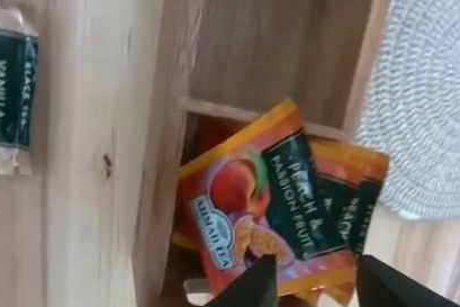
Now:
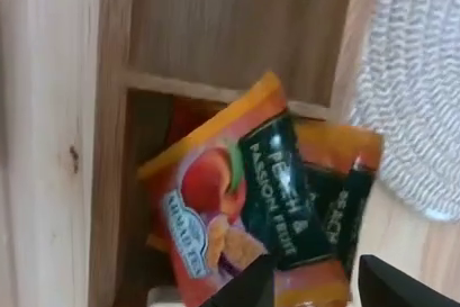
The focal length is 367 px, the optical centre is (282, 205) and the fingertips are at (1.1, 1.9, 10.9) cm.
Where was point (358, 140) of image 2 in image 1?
[367, 157]
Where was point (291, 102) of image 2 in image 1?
[310, 125]
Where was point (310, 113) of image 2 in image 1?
[327, 134]
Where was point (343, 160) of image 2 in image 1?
[355, 173]
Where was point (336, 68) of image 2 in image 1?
[349, 99]
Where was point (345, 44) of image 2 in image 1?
[357, 80]
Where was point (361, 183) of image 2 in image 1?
[370, 193]
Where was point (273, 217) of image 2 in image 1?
[294, 216]
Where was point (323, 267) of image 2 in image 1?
[336, 256]
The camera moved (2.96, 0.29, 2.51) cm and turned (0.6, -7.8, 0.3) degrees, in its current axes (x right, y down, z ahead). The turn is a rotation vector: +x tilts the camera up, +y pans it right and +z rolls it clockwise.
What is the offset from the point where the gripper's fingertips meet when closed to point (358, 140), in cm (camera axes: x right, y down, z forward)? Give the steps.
Same point in image 1: (367, 157)
Lens distortion: small
Without the rotation = (367, 157) rotated by (-0.6, 7.8, -0.3) degrees = (421, 158)
Parallax in x = 421 − 358 = 63 px
Pixels from centre = 421 − 282 = 139 px
Depth = (focal length × move right − pixels from centre × move ahead) / parallax = (367 × 2.96 − 139 × 2.51) / 63 = (1086.32 − 348.89) / 63 = 737.43 / 63 = 11.7 cm
Right of the camera = (x − centre x) × depth / focal length = (358 − 282) × 11.7 / 367 = 2.4 cm
Down from the camera = (y − centre y) × depth / focal length = (140 − 205) × 11.7 / 367 = -2.1 cm
Offset = (right, down, depth) − fingertips = (2.4, -2.1, 11.7) − (1.1, 1.9, 10.9) = (1.3, -4.0, 0.8) cm
Would the fingertips close on that exact spot? no
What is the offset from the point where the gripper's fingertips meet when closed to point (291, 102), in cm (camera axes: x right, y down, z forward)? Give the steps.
Same point in image 1: (310, 125)
Lens distortion: small
Without the rotation = (310, 125) rotated by (-0.6, 7.8, -0.3) degrees = (361, 127)
Parallax in x = 361 − 291 = 70 px
Pixels from centre = 361 − 282 = 79 px
Depth = (focal length × move right − pixels from centre × move ahead) / parallax = (367 × 2.96 − 79 × 2.51) / 70 = (1086.32 − 198.29) / 70 = 888.03 / 70 = 12.7 cm
Right of the camera = (x − centre x) × depth / focal length = (291 − 282) × 12.7 / 367 = 0.3 cm
Down from the camera = (y − centre y) × depth / focal length = (102 − 205) × 12.7 / 367 = -3.6 cm
Offset = (right, down, depth) − fingertips = (0.3, -3.6, 12.7) − (1.1, 1.9, 10.9) = (-0.8, -5.5, 1.8) cm
Would the fingertips close on that exact spot? no
